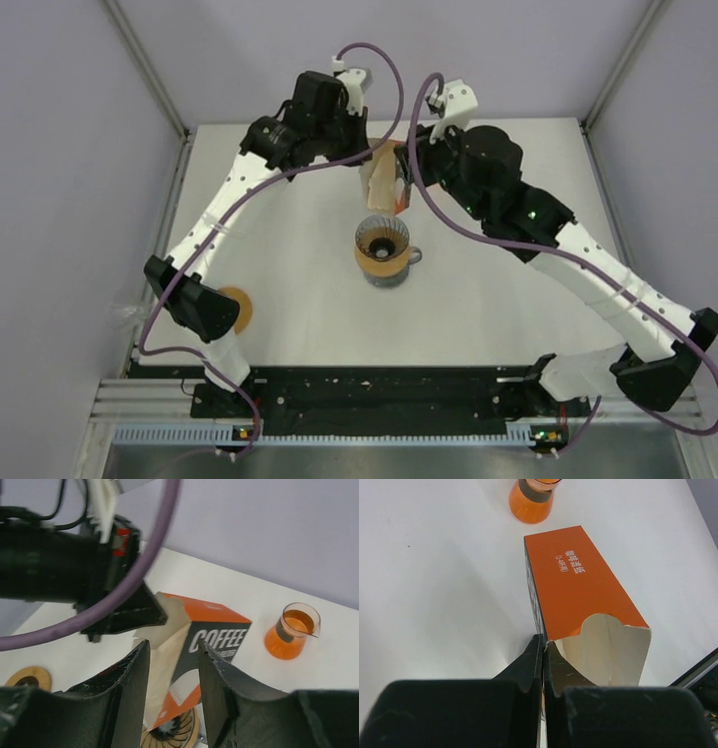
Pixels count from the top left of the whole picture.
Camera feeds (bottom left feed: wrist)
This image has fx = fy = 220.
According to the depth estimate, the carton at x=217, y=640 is 256 millimetres from the camera.
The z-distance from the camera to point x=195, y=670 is 252 millimetres.
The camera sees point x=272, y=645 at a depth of 522 millimetres.
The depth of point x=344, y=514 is 437 millimetres.
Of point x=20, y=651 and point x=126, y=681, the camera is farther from point x=20, y=651.
